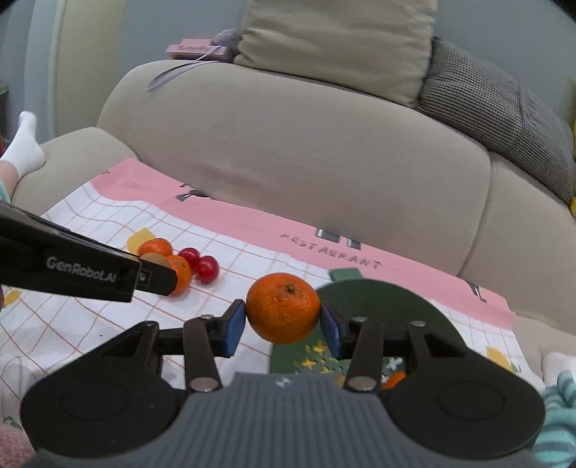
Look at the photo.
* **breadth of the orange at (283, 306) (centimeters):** 4
